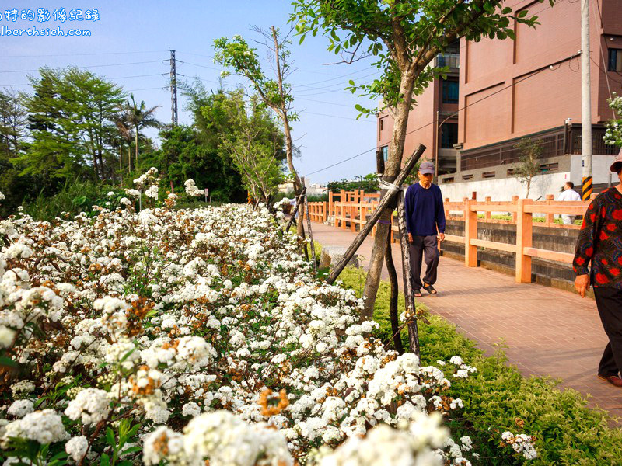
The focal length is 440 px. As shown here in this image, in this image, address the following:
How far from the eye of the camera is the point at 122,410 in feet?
7.43

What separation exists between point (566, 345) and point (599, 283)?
4.77ft

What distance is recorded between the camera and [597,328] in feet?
17.4

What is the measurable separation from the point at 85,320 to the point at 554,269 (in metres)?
7.45

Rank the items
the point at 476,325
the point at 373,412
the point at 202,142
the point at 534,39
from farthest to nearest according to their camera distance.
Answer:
the point at 202,142
the point at 534,39
the point at 476,325
the point at 373,412

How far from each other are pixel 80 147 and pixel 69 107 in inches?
159

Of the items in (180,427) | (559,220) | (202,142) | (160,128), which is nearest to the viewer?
(180,427)

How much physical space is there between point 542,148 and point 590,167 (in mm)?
12732

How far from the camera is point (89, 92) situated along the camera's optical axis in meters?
45.4

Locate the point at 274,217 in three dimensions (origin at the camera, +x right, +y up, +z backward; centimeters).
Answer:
(-84, 37, -1019)

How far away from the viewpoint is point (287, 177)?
14.4m

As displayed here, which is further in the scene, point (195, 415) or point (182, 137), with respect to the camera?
point (182, 137)

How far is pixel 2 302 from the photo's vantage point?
5.32 ft

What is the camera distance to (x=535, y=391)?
3.12m

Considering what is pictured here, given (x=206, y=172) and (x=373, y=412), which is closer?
(x=373, y=412)

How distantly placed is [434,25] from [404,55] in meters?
0.47

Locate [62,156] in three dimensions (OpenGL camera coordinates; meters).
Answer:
(-24.02, 7.40, -42.15)

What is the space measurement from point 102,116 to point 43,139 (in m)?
7.24

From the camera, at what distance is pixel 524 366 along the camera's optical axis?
163 inches

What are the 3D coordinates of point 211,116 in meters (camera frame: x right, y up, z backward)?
(-3.05, 3.59, -13.42)

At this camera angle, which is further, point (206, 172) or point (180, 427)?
point (206, 172)

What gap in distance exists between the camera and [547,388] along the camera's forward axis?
3109 mm

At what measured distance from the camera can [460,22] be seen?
13.6 feet
